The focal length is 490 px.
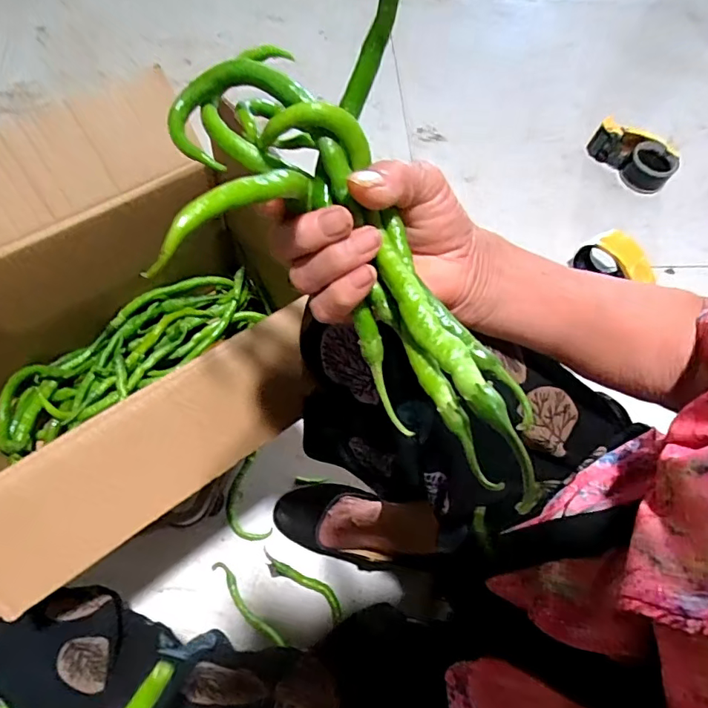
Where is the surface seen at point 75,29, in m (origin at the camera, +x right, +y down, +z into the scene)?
(-0.630, -0.734, 1.115)

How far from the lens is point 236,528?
0.683 m

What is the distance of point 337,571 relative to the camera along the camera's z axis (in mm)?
676

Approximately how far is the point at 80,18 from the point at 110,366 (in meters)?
1.018

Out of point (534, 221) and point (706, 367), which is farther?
point (534, 221)

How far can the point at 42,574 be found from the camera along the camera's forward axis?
38.9 cm

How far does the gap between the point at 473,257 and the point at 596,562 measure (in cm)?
22.8

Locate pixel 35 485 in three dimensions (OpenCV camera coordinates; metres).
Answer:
(-0.250, 0.103, 0.387)

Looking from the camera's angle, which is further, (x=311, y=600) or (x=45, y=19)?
(x=45, y=19)

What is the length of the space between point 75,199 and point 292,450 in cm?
41.7

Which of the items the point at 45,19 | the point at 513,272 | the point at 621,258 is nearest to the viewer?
the point at 513,272

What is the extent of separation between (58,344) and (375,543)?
1.530 ft

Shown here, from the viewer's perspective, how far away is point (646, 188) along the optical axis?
1.206m

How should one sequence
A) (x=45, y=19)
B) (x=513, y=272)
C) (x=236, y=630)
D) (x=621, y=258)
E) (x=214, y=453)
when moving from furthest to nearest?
(x=45, y=19), (x=621, y=258), (x=236, y=630), (x=214, y=453), (x=513, y=272)

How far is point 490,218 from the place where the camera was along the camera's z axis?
3.713 feet

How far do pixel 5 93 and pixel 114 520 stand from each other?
102.4 cm

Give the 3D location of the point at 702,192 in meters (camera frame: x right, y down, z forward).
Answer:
(0.883, -0.409, 1.249)

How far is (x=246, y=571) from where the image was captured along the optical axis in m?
0.661

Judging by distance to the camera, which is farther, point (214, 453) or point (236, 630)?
point (236, 630)

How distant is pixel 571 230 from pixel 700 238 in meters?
0.291

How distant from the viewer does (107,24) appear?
3.706ft

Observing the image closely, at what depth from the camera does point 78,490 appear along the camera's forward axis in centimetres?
40.1

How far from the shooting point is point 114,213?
0.495 meters
